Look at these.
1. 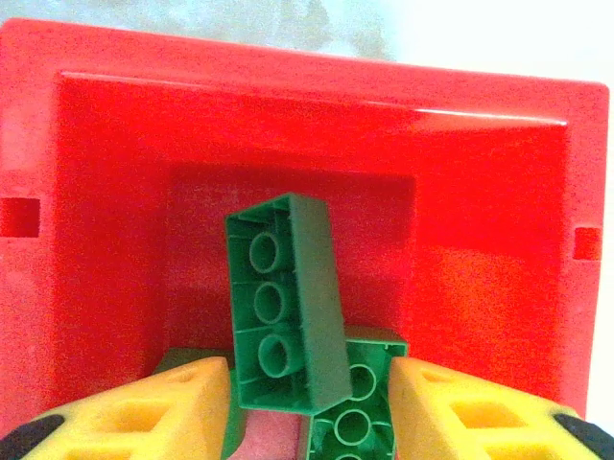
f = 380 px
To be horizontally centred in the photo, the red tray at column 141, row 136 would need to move right.
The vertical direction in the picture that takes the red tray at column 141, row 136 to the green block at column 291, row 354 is down.
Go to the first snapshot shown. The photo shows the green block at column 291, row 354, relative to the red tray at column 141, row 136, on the right.
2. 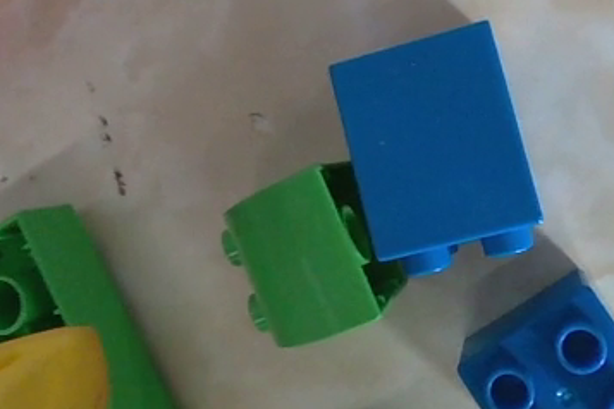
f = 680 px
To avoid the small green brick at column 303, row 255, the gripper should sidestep right.
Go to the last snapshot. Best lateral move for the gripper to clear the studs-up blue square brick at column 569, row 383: left.
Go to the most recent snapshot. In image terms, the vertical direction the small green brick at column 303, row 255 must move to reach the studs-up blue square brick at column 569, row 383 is down.
